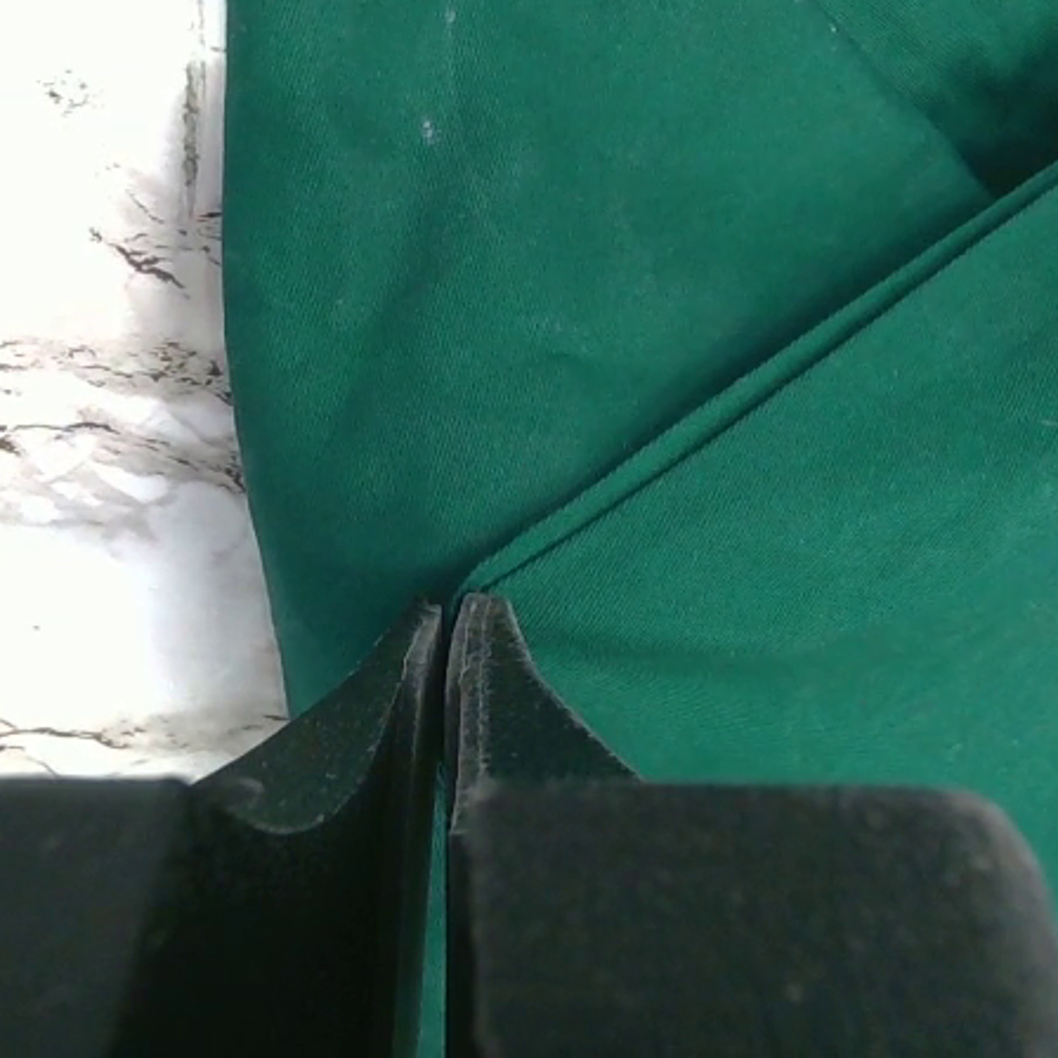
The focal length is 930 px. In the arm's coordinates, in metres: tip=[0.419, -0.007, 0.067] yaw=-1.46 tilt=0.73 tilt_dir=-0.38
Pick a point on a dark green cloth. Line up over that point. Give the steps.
Dark green cloth: pixel (742, 296)
Where the gripper would land: (391, 561)
Offset right in the image ≈ 0.082 m
Offset up in the image ≈ 0.049 m
Image right, in the arm's axes = (cos(yaw), sin(yaw)) = (cos(-1.46), sin(-1.46)) = (0.111, -0.994)
Image up, in the arm's axes = (-sin(yaw), cos(yaw)) = (0.994, 0.111)
Move = offset right × image right + offset up × image up = 0.082 × (0.111, -0.994) + 0.049 × (0.994, 0.111) = (0.058, -0.076) m
Goal = tip + move = (0.419, -0.007) + (0.058, -0.076) = (0.477, -0.083) m
Length of the move = √(0.058² + (-0.076)²) = 0.096 m
Lined up to begin with (within 0.02 m)? 0.096 ≥ 0.02, so no
